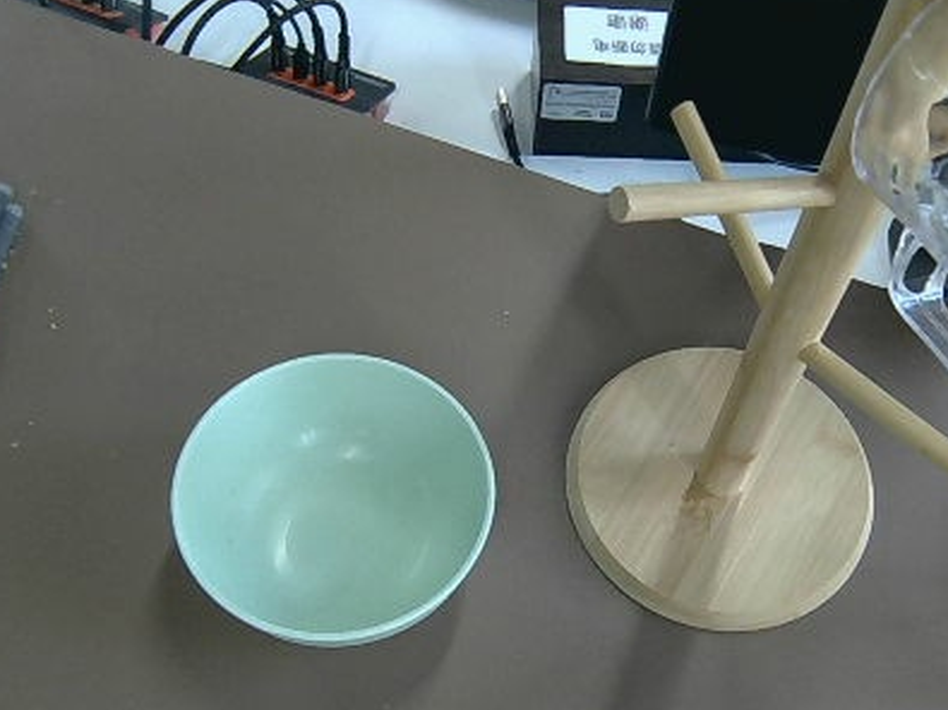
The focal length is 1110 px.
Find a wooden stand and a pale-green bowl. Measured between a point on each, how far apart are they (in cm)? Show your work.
Wooden stand: pixel (721, 483), depth: about 51.7 cm
Pale-green bowl: pixel (332, 500), depth: about 51.4 cm
Offset across the image: about 18.1 cm
Depth offset = 51.7 - 51.4 = 0.3 cm
Straight-line distance = sqrt(offset across the image^2 + depth offset^2) = sqrt(18.1^2 + 0.3^2) = 18.1 cm
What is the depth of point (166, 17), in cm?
76.4
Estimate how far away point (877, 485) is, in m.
0.555
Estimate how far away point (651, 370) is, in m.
0.560
